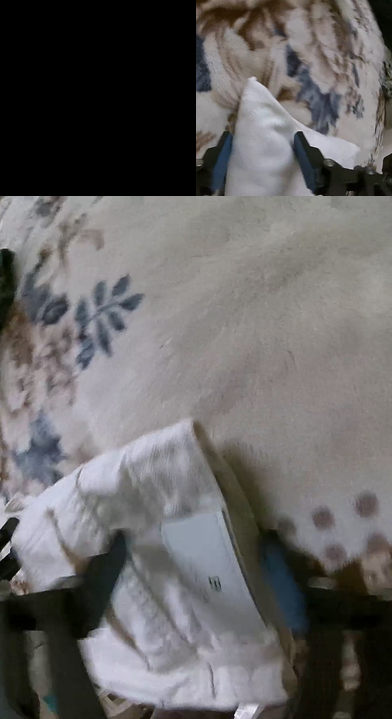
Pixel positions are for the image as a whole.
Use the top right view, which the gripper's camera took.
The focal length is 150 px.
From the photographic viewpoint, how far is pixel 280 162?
116 mm

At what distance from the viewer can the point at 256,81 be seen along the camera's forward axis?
134 millimetres

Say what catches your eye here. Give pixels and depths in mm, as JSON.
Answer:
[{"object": "white pants", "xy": [265, 148], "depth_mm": 109}]

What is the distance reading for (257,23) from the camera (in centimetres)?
13.3

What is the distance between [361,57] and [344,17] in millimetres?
110

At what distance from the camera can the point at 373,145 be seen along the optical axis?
0.468 metres

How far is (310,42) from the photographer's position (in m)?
0.189

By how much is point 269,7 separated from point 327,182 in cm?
17.2

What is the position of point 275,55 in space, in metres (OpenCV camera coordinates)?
(-0.018, -0.045, 0.149)

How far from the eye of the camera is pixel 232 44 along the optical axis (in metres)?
0.116

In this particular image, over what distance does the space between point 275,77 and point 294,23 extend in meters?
0.078

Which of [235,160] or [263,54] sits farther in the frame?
[263,54]

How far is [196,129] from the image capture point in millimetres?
97

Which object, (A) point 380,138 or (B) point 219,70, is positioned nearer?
(B) point 219,70

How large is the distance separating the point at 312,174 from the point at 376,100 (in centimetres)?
44.3

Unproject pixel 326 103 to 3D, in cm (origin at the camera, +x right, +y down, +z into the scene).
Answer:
(5.0, 0.8, 21.6)

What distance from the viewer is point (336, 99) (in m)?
0.238

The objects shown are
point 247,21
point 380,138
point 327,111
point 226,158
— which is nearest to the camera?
point 226,158
